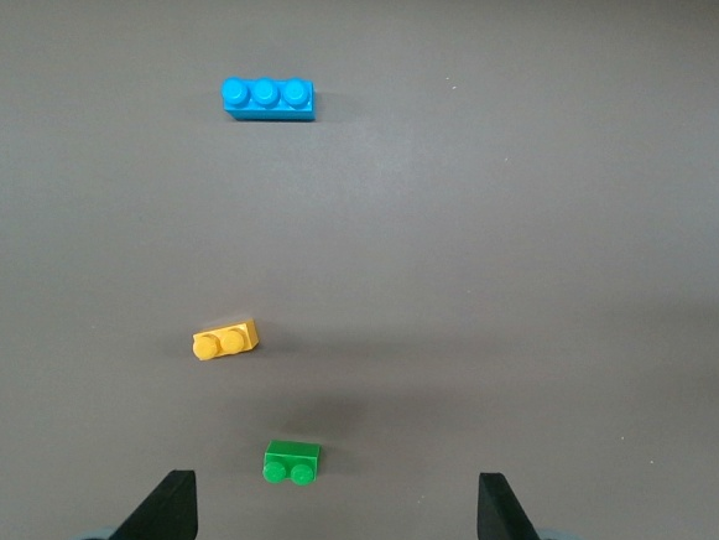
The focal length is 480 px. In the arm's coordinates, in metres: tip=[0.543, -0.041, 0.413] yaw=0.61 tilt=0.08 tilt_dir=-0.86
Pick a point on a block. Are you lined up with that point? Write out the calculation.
Block: at (265, 98)
Spot straight below the gripper: (359, 296)
Offset right in the image ~ -0.093 m
Offset up in the image ~ 0.218 m
Image right, in the arm's axes = (cos(yaw), sin(yaw)) = (cos(0.61), sin(0.61)) = (0.820, 0.573)
Image up, in the arm's axes = (-sin(yaw), cos(yaw)) = (-0.573, 0.820)
Move = offset right * image right + offset up * image up = -0.093 * (0.820, 0.573) + 0.218 * (-0.573, 0.820) = (-0.201, 0.125) m
Target = tip + move = (0.543, -0.041) + (-0.201, 0.125) = (0.342, 0.084) m
Distance to move = sqrt((-0.201)**2 + 0.125**2) = 0.237 m
Lined up (within 0.02 m)? 0.237 >= 0.02, so no
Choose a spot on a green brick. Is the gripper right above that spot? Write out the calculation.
Green brick: at (293, 461)
Spot straight below the gripper: (359, 296)
Offset right in the image ~ -0.080 m
Offset up in the image ~ -0.188 m
Image right, in the arm's axes = (cos(yaw), sin(yaw)) = (cos(0.61), sin(0.61)) = (0.820, 0.573)
Image up, in the arm's axes = (-sin(yaw), cos(yaw)) = (-0.573, 0.820)
Move = offset right * image right + offset up * image up = -0.080 * (0.820, 0.573) + (-0.188) * (-0.573, 0.820) = (0.042, -0.200) m
Target = tip + move = (0.543, -0.041) + (0.042, -0.200) = (0.585, -0.241) m
Distance to move = sqrt(0.042**2 + (-0.200)**2) = 0.204 m
Lined up (within 0.02 m)? 0.204 >= 0.02, so no
